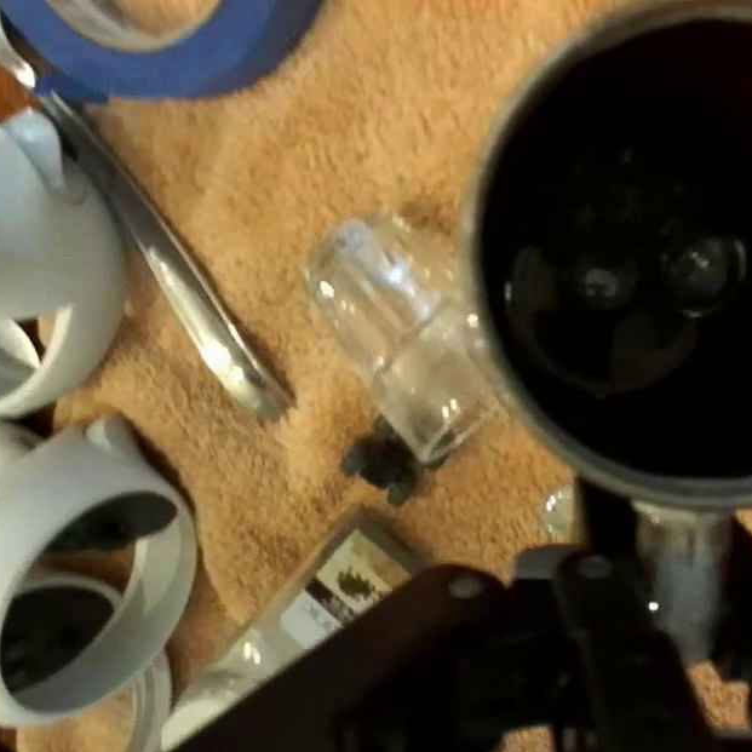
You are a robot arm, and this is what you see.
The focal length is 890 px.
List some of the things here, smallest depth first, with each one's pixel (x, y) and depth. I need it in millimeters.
1. clear plastic container: [385, 287]; 250 mm
2. clear plastic container: [359, 563]; 287 mm
3. small black plastic part: [380, 458]; 291 mm

